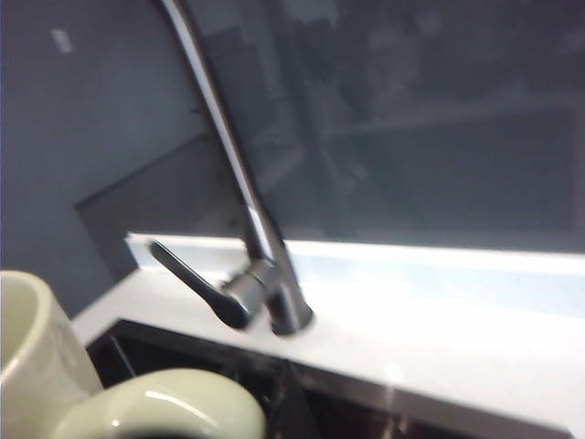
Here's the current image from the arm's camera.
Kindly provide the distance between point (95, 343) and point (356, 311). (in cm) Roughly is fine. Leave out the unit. 33
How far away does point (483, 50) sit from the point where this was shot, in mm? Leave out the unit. 306
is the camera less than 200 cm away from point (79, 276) yep
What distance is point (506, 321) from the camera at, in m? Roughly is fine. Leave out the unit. 0.37
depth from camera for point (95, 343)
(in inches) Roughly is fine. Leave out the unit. 20
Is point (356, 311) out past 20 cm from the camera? yep
